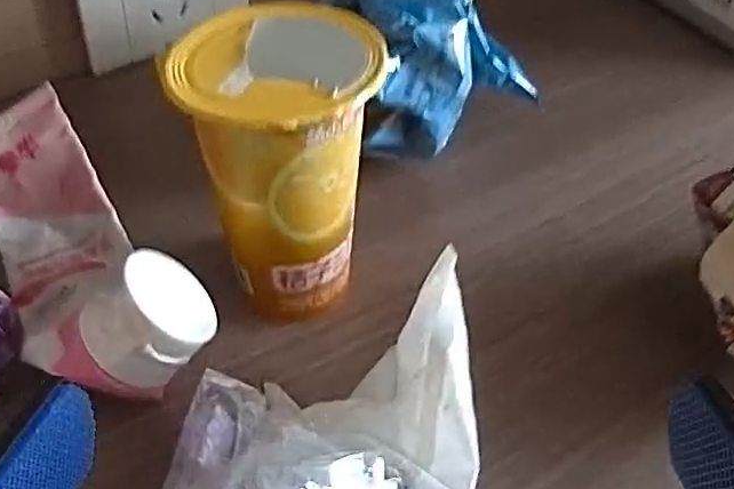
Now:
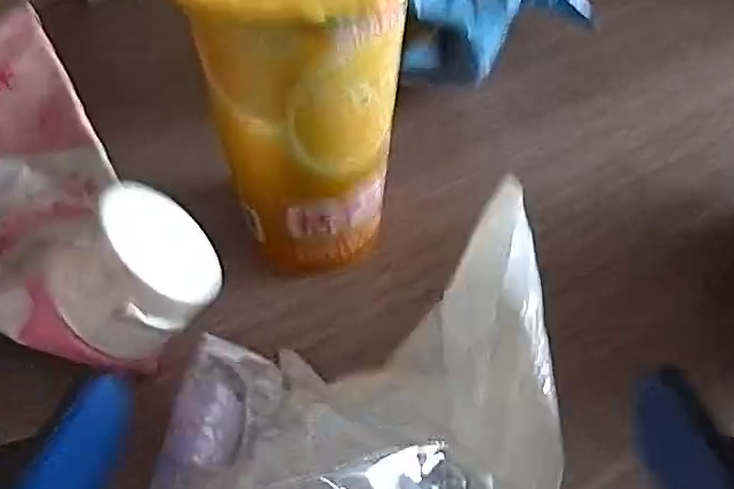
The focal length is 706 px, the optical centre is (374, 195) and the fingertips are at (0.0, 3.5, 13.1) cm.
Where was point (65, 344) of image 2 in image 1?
[93, 376]
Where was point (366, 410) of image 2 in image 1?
[331, 428]
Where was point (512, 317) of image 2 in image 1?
[440, 356]
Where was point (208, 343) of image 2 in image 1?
[208, 375]
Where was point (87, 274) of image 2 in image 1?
[111, 321]
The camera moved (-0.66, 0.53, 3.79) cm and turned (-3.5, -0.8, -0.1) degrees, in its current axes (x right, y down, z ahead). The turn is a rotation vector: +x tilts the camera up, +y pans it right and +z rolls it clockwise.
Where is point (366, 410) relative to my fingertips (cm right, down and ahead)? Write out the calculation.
In image 1: (331, 428)
Lens distortion: too large to triangulate
Depth ≈ 10.9 cm
Right of the camera = (x - centre x) · depth / focal length = (366 - 374) · 10.9 / 706 = -0.1 cm
Down from the camera = (y - centre y) · depth / focal length = (410 - 195) · 10.9 / 706 = 3.3 cm
Offset = (right, down, depth) - fingertips = (-0.1, 3.3, 10.9) - (0.0, 3.5, 13.1) = (-0.1, -0.2, -2.2) cm
Would the fingertips close on that exact spot? yes
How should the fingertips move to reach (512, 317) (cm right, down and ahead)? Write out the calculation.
In image 1: (440, 356)
Lens distortion: small
Corrected for the turn = (440, 356) rotated by (3.5, 0.8, 0.1) degrees = (449, 312)
Disparity in x = 449 - 512 = -63 px
Pixels from centre = 449 - 374 = 75 px
Depth = (focal length · move right - pixels from centre · move ahead) / disparity = (706 · (-0.66) - 75 · 3.79) / (-63) = (-465.96 - 284.25) / (-63) = -750.21 / (-63) = 11.9 cm
Right of the camera = (x - centre x) · depth / focal length = (512 - 374) · 11.9 / 706 = 2.3 cm
Down from the camera = (y - centre y) · depth / focal length = (317 - 195) · 11.9 / 706 = 2.1 cm
Offset = (right, down, depth) - fingertips = (2.3, 2.1, 11.9) - (0.0, 3.5, 13.1) = (2.3, -1.4, -1.2) cm
Would the fingertips close on that exact spot? maybe
